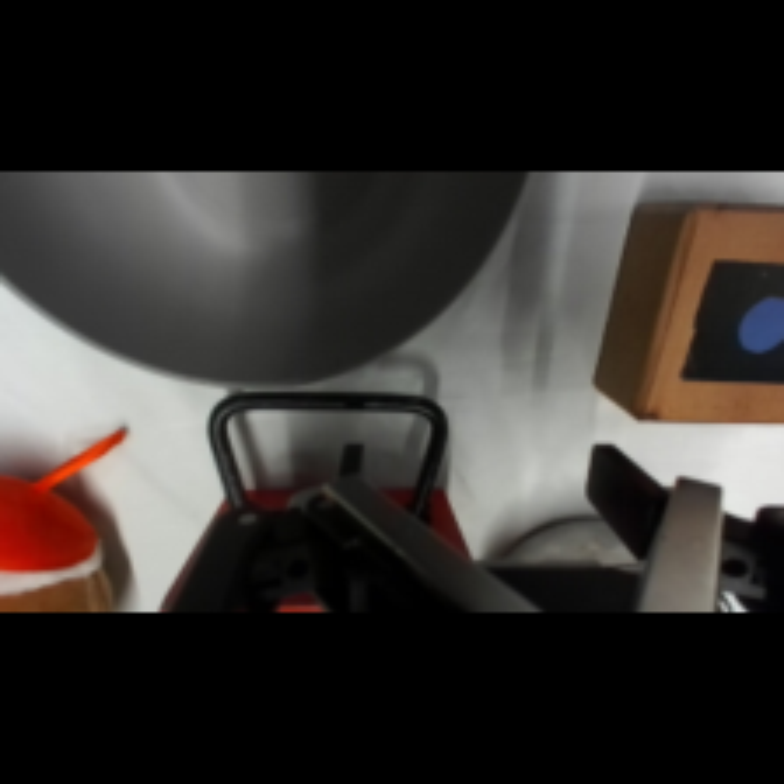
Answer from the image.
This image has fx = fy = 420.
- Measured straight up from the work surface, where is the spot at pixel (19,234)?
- Relative to the work surface, the height of the spot at pixel (19,234) is 0.051 meters.
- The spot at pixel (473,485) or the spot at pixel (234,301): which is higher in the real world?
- The one that's higher is the spot at pixel (234,301).
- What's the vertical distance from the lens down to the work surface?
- The camera is 0.200 meters above the work surface.
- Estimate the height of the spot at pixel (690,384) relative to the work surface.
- The spot at pixel (690,384) is 0.039 meters above the work surface.
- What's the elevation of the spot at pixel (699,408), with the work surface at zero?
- Relative to the work surface, the height of the spot at pixel (699,408) is 0.039 meters.
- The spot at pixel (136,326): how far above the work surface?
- Relative to the work surface, the height of the spot at pixel (136,326) is 0.052 meters.
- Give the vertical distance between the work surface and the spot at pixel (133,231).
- The spot at pixel (133,231) is 0.019 meters above the work surface.
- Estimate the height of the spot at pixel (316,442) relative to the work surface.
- Relative to the work surface, the height of the spot at pixel (316,442) is 0.000 meters.
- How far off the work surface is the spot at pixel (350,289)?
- The spot at pixel (350,289) is 0.021 meters above the work surface.
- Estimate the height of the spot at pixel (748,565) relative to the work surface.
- Measured up from the work surface, the spot at pixel (748,565) is at 0.126 meters.
